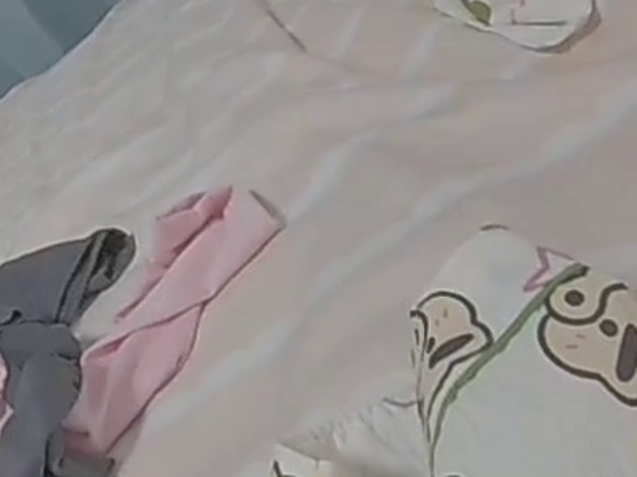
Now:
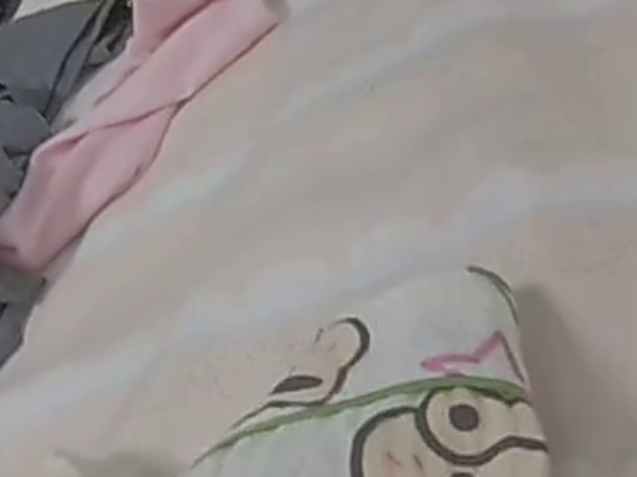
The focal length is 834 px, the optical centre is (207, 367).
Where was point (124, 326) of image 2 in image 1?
[230, 463]
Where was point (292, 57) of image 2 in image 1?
[307, 247]
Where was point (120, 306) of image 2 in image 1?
[217, 452]
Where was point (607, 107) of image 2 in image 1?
[585, 223]
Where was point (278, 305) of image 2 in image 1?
[379, 406]
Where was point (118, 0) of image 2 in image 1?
[108, 237]
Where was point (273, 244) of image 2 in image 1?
[353, 370]
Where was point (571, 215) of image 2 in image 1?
hidden
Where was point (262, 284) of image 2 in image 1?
[357, 397]
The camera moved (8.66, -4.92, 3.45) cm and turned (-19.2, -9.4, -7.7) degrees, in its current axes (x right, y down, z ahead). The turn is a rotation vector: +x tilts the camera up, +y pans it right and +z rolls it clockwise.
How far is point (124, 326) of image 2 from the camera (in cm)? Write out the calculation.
Match in image 1: (230, 463)
Lens distortion: small
With the camera's turn undone = (230, 463) rotated by (19.2, 9.4, 7.7) degrees = (377, 191)
Parallax in x = 377 - 124 = 253 px
Pixels from centre = 377 - 207 = 170 px
Depth = (focal length * move right - pixels from centre * move ahead) / parallax = (834 * 8.66 - 170 * 3.45) / 253 = (7222.44 - 586.5) / 253 = 6635.94 / 253 = 26.2 cm
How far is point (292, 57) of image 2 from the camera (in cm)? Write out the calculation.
Match in image 1: (307, 247)
Lens distortion: too large to triangulate
Depth ~ 28.6 cm
